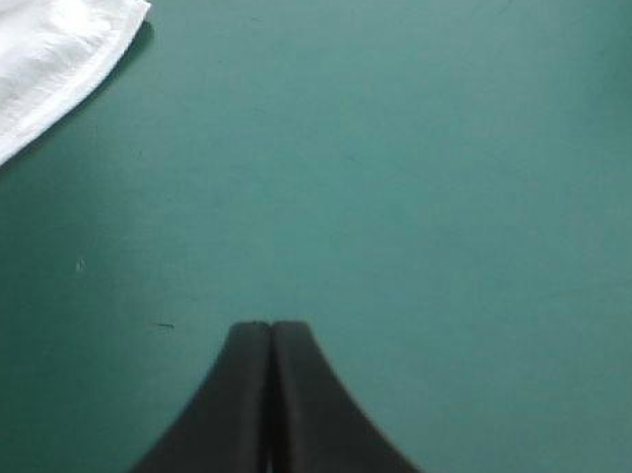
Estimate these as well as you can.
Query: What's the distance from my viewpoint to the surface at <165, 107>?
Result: 36.4 centimeters.
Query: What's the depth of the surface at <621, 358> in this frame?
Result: 31.9 centimeters.
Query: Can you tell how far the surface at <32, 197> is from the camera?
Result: 32.5 centimeters.
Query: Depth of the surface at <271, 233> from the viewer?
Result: 33.1 centimeters.
